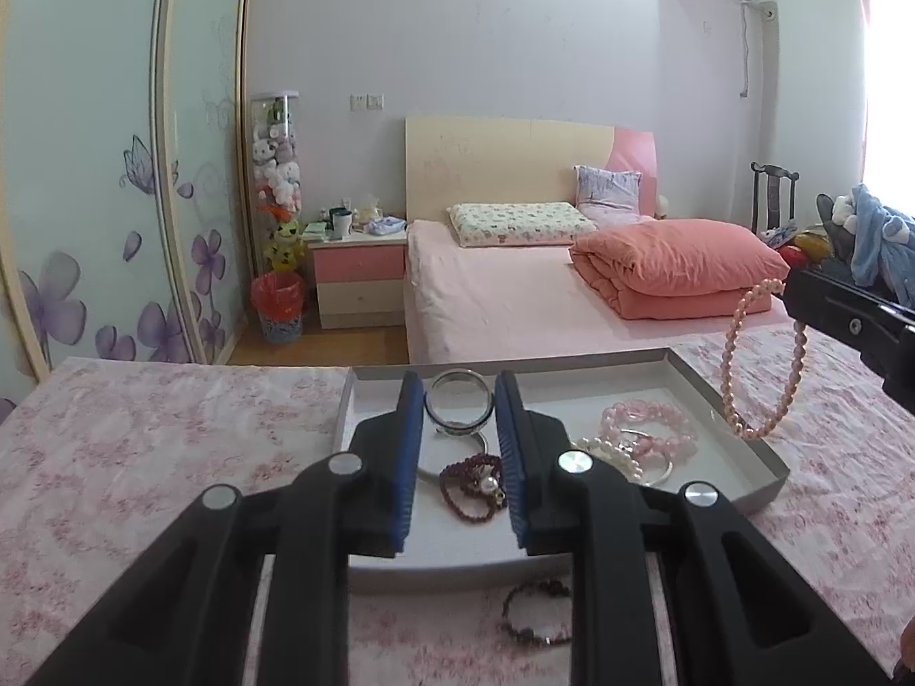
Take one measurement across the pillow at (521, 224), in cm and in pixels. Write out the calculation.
Actual size ≈ 67.1 cm
Edges: (453, 225), (594, 223)
Size in pixels = √((594 - 453)² + (225 - 223)²) = 141 px
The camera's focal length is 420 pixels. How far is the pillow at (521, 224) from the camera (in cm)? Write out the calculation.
Depth = focal length · actual size / size in pixels = 420 · 67.1 / 141 = 199.9 cm
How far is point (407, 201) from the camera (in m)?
2.145
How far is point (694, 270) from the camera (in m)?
1.145
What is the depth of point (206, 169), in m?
1.525
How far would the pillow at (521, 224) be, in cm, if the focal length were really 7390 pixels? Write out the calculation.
Depth = focal length · actual size / size in pixels = 7390 · 67.1 / 141 = 3516.8 cm
